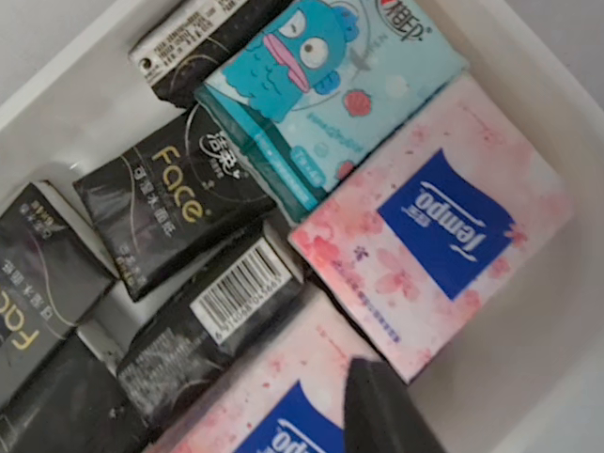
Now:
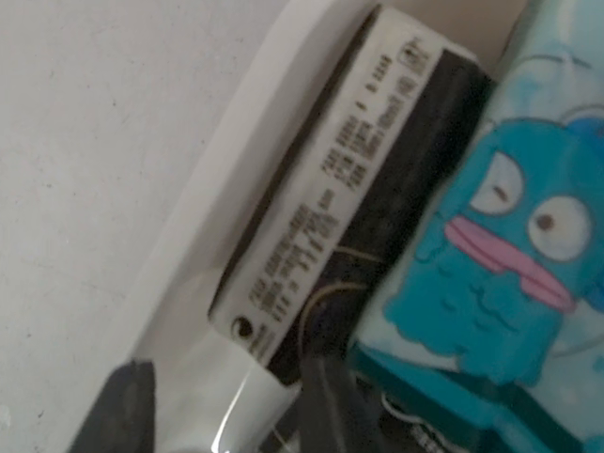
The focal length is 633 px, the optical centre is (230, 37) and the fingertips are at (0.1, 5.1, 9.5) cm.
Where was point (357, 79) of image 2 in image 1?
out of view
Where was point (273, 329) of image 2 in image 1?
[162, 68]
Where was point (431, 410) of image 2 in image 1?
[230, 121]
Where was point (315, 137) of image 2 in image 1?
out of view
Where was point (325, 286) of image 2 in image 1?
[195, 54]
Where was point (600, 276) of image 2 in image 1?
[323, 79]
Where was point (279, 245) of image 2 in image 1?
[178, 28]
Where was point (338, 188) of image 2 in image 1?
[218, 8]
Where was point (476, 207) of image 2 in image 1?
[281, 32]
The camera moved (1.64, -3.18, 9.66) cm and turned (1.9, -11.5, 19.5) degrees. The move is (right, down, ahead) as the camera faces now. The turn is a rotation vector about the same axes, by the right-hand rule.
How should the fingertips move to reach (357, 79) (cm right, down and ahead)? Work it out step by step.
Match in image 1: out of view, so can't triangulate
Depth by eye ≈ 11.1 cm
Right of the camera = (x − centre x) × depth ÷ focal length = (357 − 230) × 11.1 ÷ 633 = 2.2 cm
Down from the camera = (y − centre y) × depth ÷ focal length = (79 − 37) × 11.1 ÷ 633 = 0.7 cm
Offset = (right, down, depth) − fingertips = (2.2, 0.7, 11.1) − (0.1, 5.1, 9.5) = (2.1, -4.4, 1.6) cm
Between the fingers? no
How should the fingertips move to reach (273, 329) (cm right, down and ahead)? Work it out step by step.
Match in image 1: (162, 68)
Lens distortion: small
Corrected for the turn = (162, 68) rotated by (-1.9, 11.5, -19.5) degrees = (305, 88)
Disparity in y = 88 − 329 = -241 px
Pixels from centre = 88 − 37 = 51 px
Depth = (focal length × move down − pixels from centre × move ahead) ÷ disparity = (633 × (-3.18) − 51 × 9.66) ÷ (-241) = (-2012.94 − 492.66) ÷ (-241) = -2505.6 ÷ (-241) = 10.4 cm
Right of the camera ≈ 0.7 cm
Down from the camera ≈ 4.5 cm
Offset = (right, down, depth) − fingertips = (0.7, 4.5, 10.4) − (0.1, 5.1, 9.5) = (0.6, -0.6, 0.9) cm
Between the fingers? maybe
